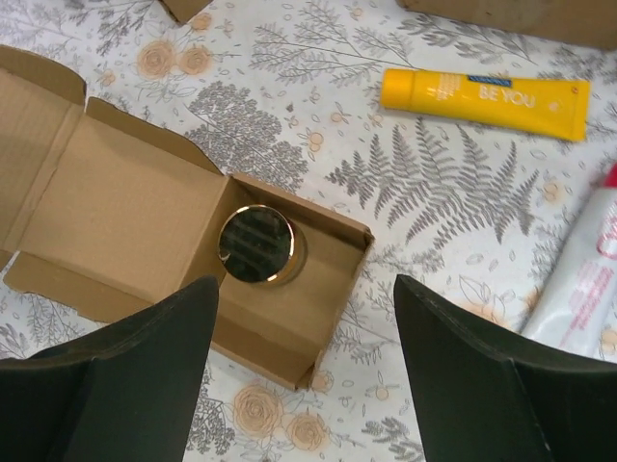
Which side of the small round gold-lidded jar at (262, 245) needs a block so the white tube at (566, 321) can't slide sideways into it, right or left, from the camera's view? Return JSON.
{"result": "right"}
If this photo were printed on thin paper and held up to a light, would the white tube at (566, 321) look to the right or left of the small round gold-lidded jar at (262, 245) when seen from the back? Return JSON.
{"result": "left"}
If objects in the photo were listed from top to bottom, which of the small round gold-lidded jar at (262, 245) or the white tube at (566, 321) would come earlier? Return JSON.
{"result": "the small round gold-lidded jar"}
